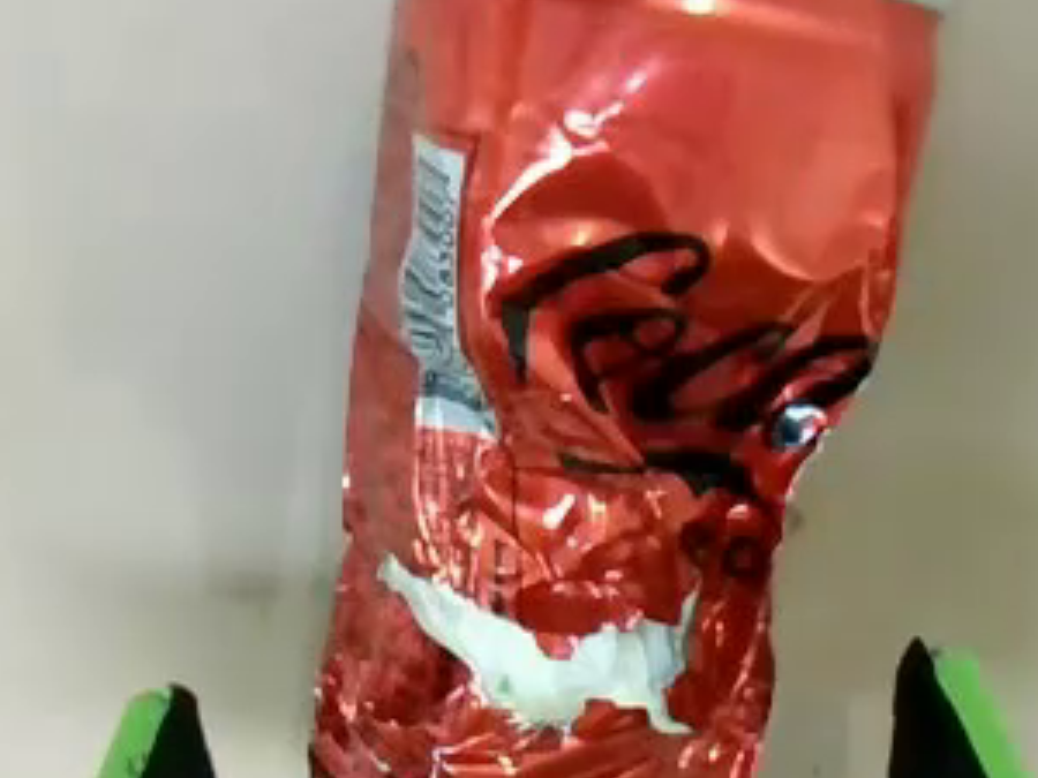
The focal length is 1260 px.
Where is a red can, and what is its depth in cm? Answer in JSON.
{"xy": [614, 489], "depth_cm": 10.7}
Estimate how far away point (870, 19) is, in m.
0.10
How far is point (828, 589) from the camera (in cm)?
16.0
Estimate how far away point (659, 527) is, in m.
0.11
